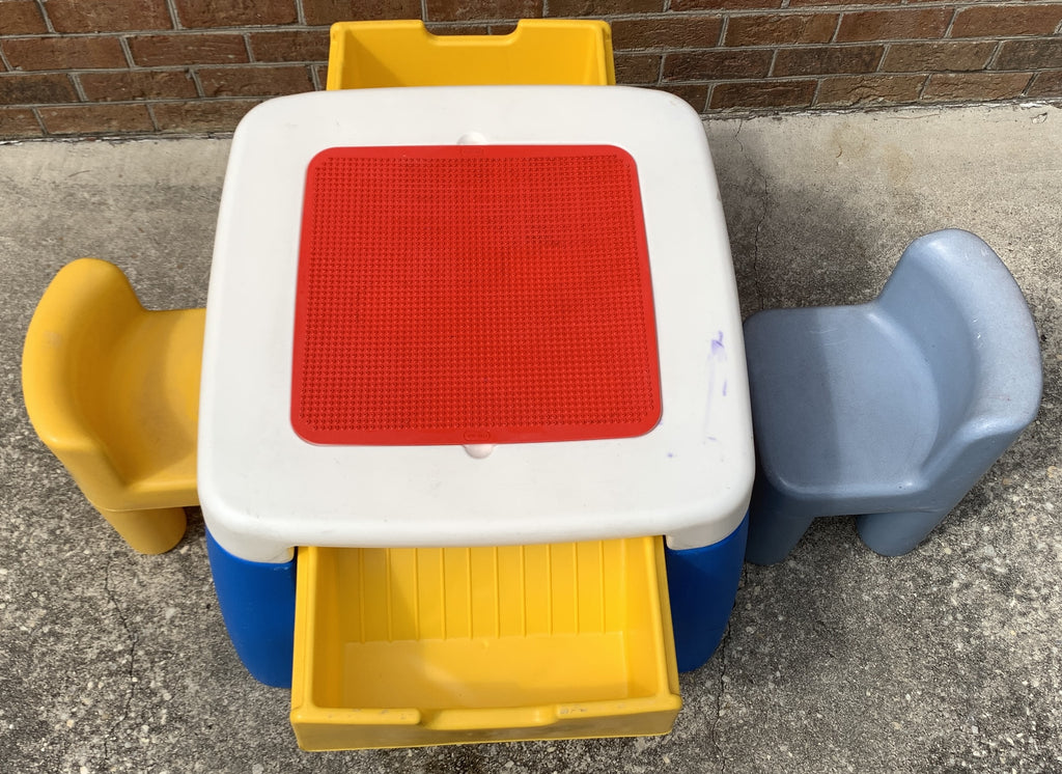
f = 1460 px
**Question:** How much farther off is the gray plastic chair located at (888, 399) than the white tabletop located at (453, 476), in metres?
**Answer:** 0.3 meters

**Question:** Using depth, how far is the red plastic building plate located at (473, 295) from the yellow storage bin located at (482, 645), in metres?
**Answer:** 0.4 meters

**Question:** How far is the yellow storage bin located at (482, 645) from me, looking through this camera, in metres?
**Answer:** 1.7 meters

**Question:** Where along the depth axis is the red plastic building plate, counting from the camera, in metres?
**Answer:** 1.7 meters

